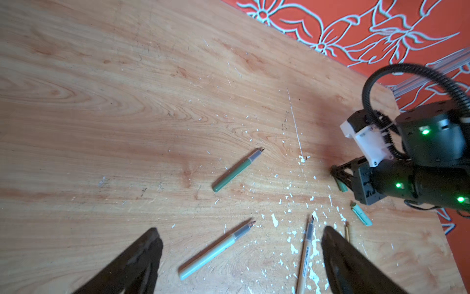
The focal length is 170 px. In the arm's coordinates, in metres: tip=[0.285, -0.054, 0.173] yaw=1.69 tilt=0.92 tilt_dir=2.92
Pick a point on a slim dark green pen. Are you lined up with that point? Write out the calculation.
Slim dark green pen: at (257, 153)
Spot straight below the gripper: (190, 222)
Offset right in the image ~ 0.110 m
Offset up in the image ~ 0.108 m
Image right, in the arm's axes = (cos(yaw), sin(yaw)) = (cos(1.69), sin(1.69)) = (-0.119, 0.993)
Image up, in the arm's axes = (-sin(yaw), cos(yaw)) = (-0.993, -0.119)
Move = offset right * image right + offset up * image up = 0.110 * (-0.119, 0.993) + 0.108 * (-0.993, -0.119) = (-0.120, 0.096) m
New position = tip + move = (0.285, -0.054) + (-0.120, 0.096) = (0.165, 0.042) m
Distance to move = sqrt((-0.120)**2 + 0.096**2) = 0.154 m
Lined up (within 0.02 m)? 0.154 >= 0.02, so no
